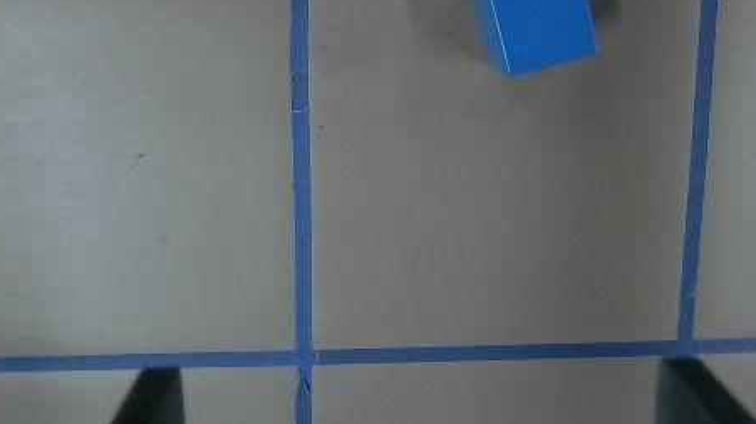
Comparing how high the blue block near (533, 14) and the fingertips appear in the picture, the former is higher.
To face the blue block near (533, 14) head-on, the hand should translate 7.8 cm to the right and 7.4 cm up.
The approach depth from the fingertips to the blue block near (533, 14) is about 25.1 cm.
